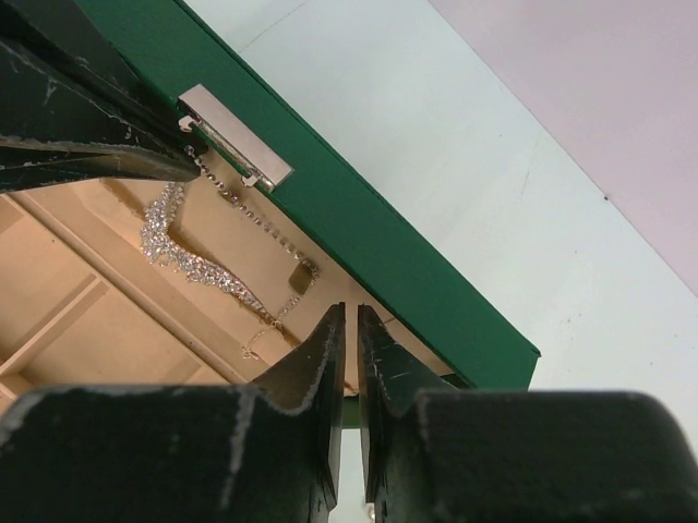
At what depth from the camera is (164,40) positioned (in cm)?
11.2

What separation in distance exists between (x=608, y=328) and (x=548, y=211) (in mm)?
130

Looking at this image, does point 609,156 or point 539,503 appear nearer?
point 539,503

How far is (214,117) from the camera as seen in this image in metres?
0.110

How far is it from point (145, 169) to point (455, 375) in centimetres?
11.6

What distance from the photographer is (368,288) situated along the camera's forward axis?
0.123 metres

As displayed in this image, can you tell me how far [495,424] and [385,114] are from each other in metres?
0.368

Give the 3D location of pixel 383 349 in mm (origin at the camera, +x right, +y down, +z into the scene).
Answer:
(7, 20, 101)

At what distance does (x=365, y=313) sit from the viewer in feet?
0.427

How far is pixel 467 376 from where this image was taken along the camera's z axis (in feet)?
0.431

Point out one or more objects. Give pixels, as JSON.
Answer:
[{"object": "glittering metal chain necklace", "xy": [197, 262]}]

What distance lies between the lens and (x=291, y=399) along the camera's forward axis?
0.071m

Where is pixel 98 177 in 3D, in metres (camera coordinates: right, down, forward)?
(-0.080, -0.028, 0.133)

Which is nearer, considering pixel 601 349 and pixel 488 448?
pixel 488 448

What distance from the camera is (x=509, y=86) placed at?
1.342 feet

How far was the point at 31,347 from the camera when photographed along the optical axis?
0.254 metres

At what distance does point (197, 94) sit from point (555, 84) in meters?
0.369

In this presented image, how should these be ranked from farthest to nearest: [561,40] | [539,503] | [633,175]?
1. [633,175]
2. [561,40]
3. [539,503]
